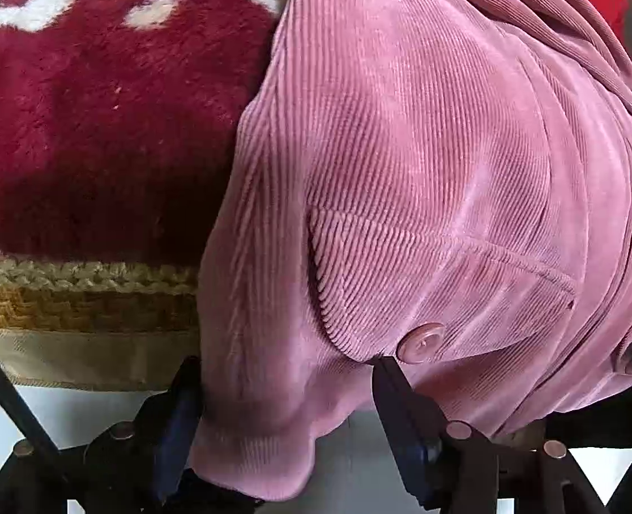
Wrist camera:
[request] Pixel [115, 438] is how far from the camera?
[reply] 6.1 centimeters from the camera.
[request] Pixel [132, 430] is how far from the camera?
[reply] 6.4 centimeters from the camera.
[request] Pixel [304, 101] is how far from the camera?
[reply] 7.6 centimeters from the camera.
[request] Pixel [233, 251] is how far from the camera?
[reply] 7.7 centimeters from the camera.
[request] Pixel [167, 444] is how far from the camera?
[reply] 6.4 centimeters from the camera.
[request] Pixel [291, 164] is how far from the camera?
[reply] 7.4 centimeters from the camera.
